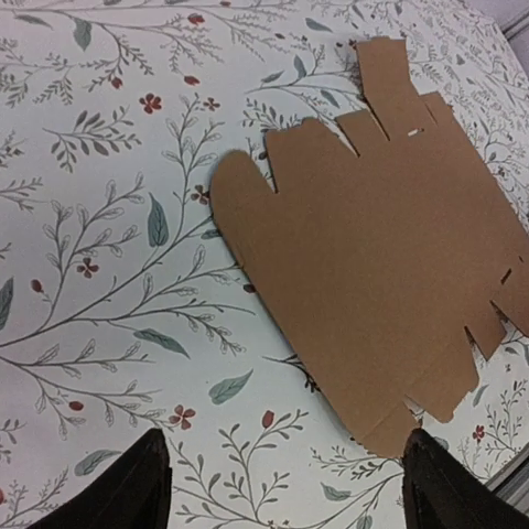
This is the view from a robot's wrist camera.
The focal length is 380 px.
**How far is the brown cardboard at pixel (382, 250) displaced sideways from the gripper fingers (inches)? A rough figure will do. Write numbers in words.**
Three inches right.

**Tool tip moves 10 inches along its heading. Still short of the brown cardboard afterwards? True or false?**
False.

